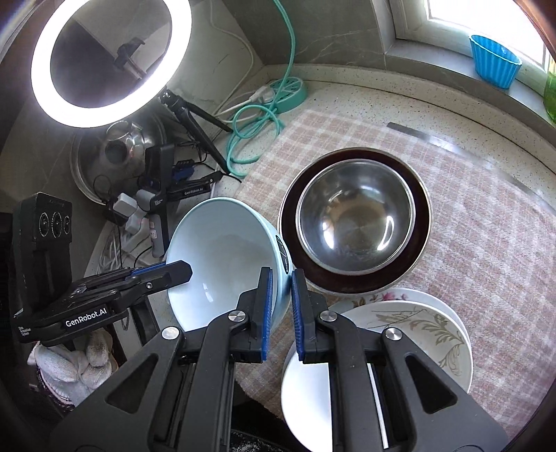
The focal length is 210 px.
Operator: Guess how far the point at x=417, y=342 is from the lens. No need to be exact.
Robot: 14 centimetres
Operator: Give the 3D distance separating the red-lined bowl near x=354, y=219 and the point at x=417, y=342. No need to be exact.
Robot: 14 centimetres
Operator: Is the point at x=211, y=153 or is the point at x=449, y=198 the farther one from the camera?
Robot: the point at x=211, y=153
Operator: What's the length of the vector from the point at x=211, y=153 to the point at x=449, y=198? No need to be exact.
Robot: 41 centimetres
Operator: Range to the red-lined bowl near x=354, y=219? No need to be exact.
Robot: 21 centimetres
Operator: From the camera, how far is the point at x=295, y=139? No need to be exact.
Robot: 34 centimetres
